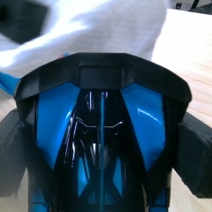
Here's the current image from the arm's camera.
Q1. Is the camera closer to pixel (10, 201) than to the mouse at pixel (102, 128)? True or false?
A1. false

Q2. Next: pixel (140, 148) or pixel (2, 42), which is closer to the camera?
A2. pixel (140, 148)

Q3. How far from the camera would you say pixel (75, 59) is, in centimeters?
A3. approx. 7.0 cm

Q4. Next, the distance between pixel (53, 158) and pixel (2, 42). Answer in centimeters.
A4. approx. 7.1 cm

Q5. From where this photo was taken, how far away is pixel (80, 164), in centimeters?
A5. approx. 7.4 cm

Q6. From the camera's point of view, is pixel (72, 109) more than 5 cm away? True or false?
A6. true

